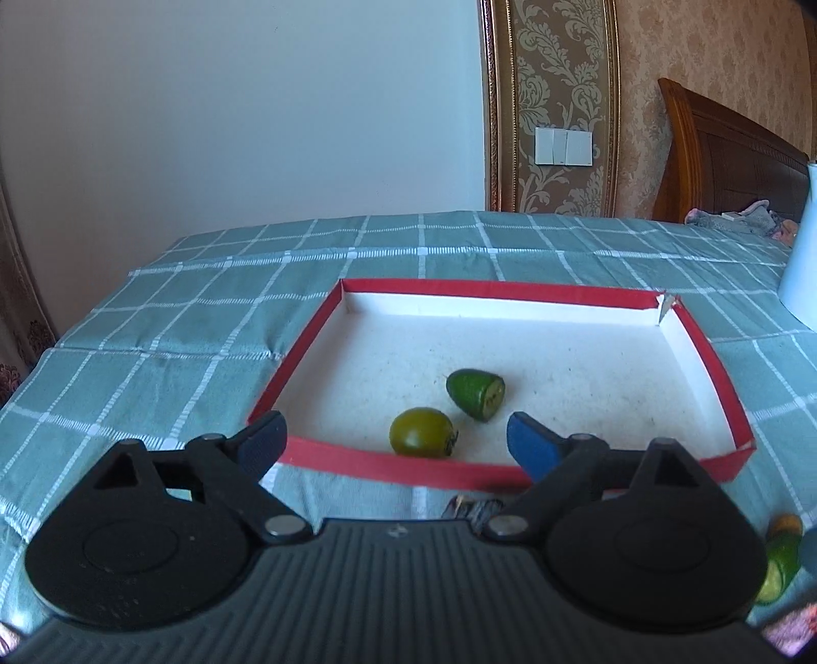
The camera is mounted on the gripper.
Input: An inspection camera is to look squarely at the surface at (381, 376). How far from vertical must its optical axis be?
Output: ~2°
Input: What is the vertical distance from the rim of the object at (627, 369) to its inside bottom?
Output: ~3.1 centimetres
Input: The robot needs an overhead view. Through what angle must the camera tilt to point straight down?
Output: ~56°
